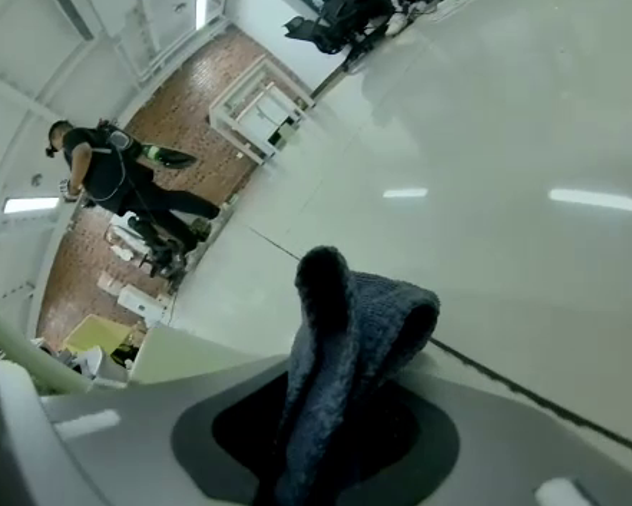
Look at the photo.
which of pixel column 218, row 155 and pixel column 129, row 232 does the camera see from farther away Pixel column 218, row 155
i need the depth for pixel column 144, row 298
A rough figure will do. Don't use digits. Three hundred fifty-three centimetres
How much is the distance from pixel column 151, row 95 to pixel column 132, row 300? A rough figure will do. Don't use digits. Three hundred eighty-one centimetres
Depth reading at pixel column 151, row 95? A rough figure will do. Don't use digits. Two hundred eighty-six centimetres
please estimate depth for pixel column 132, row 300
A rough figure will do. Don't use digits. Three hundred forty centimetres
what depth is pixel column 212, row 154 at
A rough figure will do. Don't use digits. Three hundred fifty-seven centimetres
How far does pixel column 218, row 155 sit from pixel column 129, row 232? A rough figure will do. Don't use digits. Two hundred two centimetres
